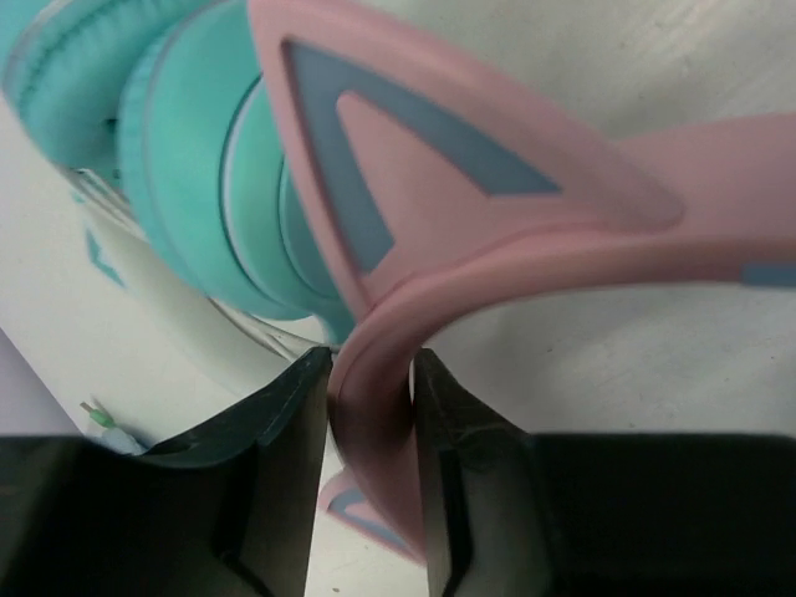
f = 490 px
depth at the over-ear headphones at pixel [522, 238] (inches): 3.1
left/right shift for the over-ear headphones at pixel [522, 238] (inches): 1.1 to the right
